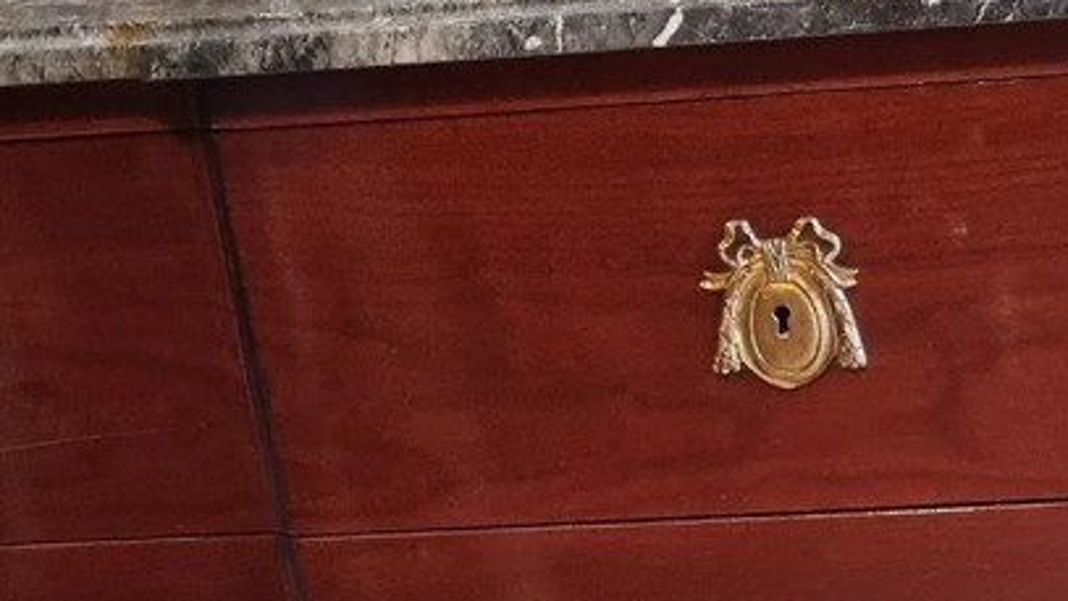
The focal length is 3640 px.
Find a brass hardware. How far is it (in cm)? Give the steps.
Pixel: (785, 305)
Edge pixels: (751, 224), (806, 384)
Size in the image = sqrt((806 - 751)**2 + (384 - 224)**2) = 169 px
True size ~ 8.4 cm
Distance = focal length * true size / size in the image = 3640 * 8.4 / 169 = 180.9 cm
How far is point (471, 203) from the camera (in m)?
1.82
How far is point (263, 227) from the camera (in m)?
1.84
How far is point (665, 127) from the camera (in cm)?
179.4
